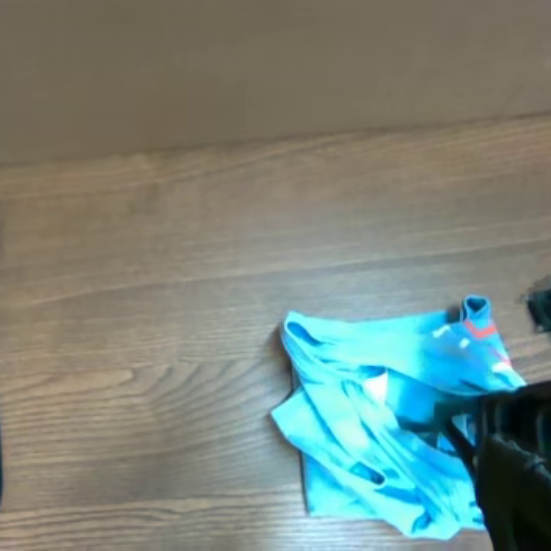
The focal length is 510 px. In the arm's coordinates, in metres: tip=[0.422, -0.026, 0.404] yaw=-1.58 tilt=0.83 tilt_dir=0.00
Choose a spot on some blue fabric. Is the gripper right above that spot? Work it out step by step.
Blue fabric: at (388, 368)
Where the gripper would land: (241, 463)
Offset right in the image ≈ 0.133 m
Offset up in the image ≈ 0.081 m
Image right, in the arm's axes = (cos(yaw), sin(yaw)) = (cos(-1.58), sin(-1.58)) = (-0.009, -1.000)
Image up, in the arm's axes = (-sin(yaw), cos(yaw)) = (1.000, -0.009)
Move = offset right × image right + offset up × image up = 0.133 × (-0.009, -1.000) + 0.081 × (1.000, -0.009) = (0.080, -0.134) m
Goal = tip + move = (0.422, -0.026) + (0.080, -0.134) = (0.502, -0.160) m
Length of the move = √(0.080² + (-0.134)²) = 0.156 m
Lined up (within 0.02 m)? 0.156 ≥ 0.02, so no
